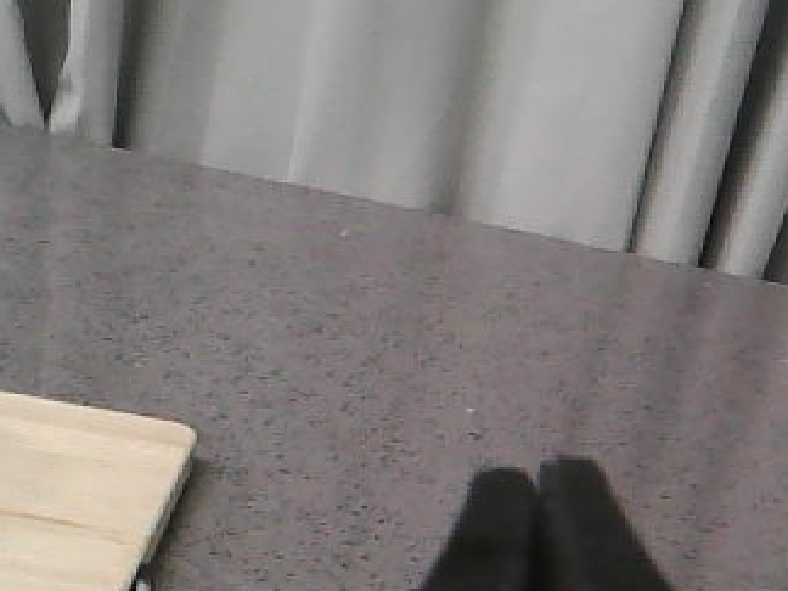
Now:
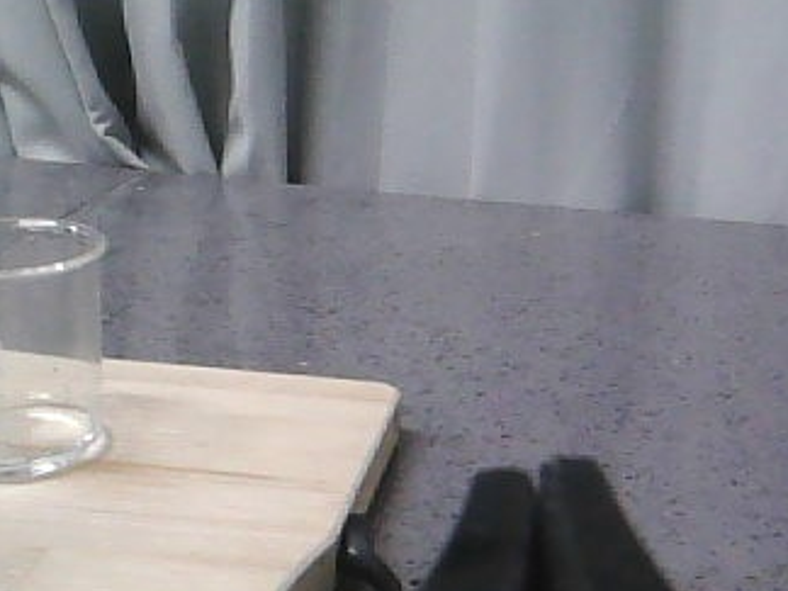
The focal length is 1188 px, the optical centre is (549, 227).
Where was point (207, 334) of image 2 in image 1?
[27, 336]
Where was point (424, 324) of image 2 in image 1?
[228, 338]
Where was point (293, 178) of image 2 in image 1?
[118, 142]
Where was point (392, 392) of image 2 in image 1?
[190, 434]
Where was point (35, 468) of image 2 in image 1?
out of view
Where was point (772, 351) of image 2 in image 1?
[526, 388]
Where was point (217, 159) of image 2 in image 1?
[45, 114]
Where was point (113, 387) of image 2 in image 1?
out of view
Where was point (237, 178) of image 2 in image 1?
[63, 138]
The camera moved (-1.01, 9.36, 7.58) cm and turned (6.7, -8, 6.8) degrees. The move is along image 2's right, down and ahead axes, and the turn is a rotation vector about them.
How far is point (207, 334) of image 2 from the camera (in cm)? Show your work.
Match in image 1: (27, 336)
Lens distortion: small
Corrected for the turn = (27, 336) rotated by (-6.7, 8, -6.8) degrees = (230, 519)
Disparity in y = 519 - 334 = 185 px
Pixels from centre = 519 - 227 = 292 px
Depth = (focal length × move down - pixels from centre × move ahead) / disparity = (1188 × 9.36 - 292 × 7.58) / 185 = (11119.68 - 2213.36) / 185 = 8906.32 / 185 = 48.1 cm
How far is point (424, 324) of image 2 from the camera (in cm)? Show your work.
Match in image 1: (228, 338)
Lens distortion: small
Corrected for the turn = (228, 338) rotated by (-6.7, 8, -6.8) degrees = (419, 503)
Disparity in y = 503 - 324 = 179 px
Pixels from centre = 503 - 227 = 276 px
Depth = (focal length × move down - pixels from centre × move ahead) / disparity = (1188 × 9.36 - 276 × 7.58) / 179 = (11119.68 - 2092.08) / 179 = 9027.6 / 179 = 50.4 cm
